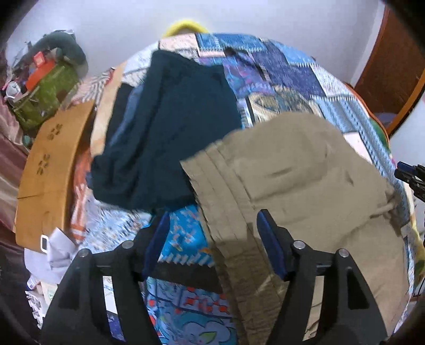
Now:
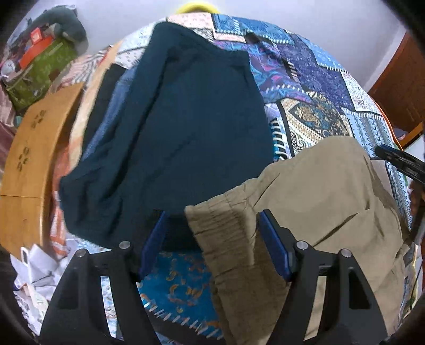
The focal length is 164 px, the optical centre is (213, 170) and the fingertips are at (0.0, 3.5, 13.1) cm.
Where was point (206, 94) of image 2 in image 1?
[193, 98]
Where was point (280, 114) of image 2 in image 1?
[247, 104]
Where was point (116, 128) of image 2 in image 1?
[133, 125]
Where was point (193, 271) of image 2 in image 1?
[191, 222]
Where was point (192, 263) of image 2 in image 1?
[190, 216]
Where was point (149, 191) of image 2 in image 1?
[157, 162]
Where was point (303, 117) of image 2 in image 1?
[264, 103]
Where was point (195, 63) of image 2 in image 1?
[184, 78]
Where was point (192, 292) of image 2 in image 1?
[190, 235]
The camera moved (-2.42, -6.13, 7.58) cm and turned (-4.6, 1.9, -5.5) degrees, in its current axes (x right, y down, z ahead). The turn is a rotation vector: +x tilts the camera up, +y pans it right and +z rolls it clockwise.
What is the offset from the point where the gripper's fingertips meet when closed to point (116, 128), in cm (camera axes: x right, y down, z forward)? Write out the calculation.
In image 1: (133, 125)
Lens distortion: too large to triangulate
Depth by eye ≈ 15.3 cm
Right of the camera ≈ -10.6 cm
Down from the camera ≈ -4.7 cm
From the fingertips = (right, down, depth) − fingertips = (-10.6, -4.7, 15.3) − (0.0, 3.5, 13.1) = (-10.6, -8.2, 2.2) cm
Between the fingers? no
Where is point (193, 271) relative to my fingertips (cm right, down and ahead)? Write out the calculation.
In image 1: (191, 222)
Lens distortion: too large to triangulate
Depth by eye ≈ 15.9 cm
Right of the camera ≈ -2.2 cm
Down from the camera ≈ 11.5 cm
From the fingertips = (right, down, depth) − fingertips = (-2.2, 11.5, 15.9) − (0.0, 3.5, 13.1) = (-2.2, 8.0, 2.8) cm
Between the fingers? no
